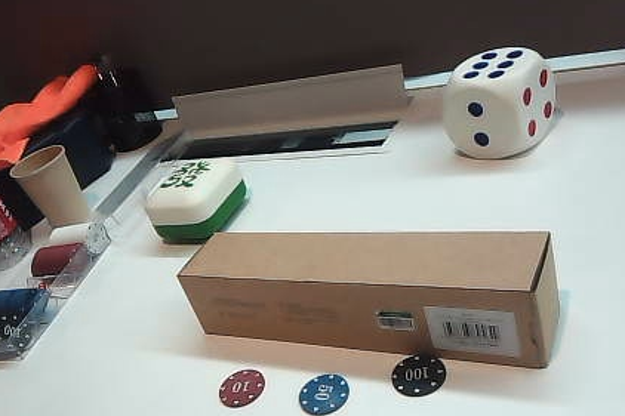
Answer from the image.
### Set down on a tray, which would leave more free space on it, the blue chip at pixel (323, 393) or the rectangular box at pixel (452, 295)?
Options: the rectangular box | the blue chip
the blue chip

### On which side should I place a label so it stays clear of the rectangular box at pixel (452, 295), right or left?
Options: left | right
left

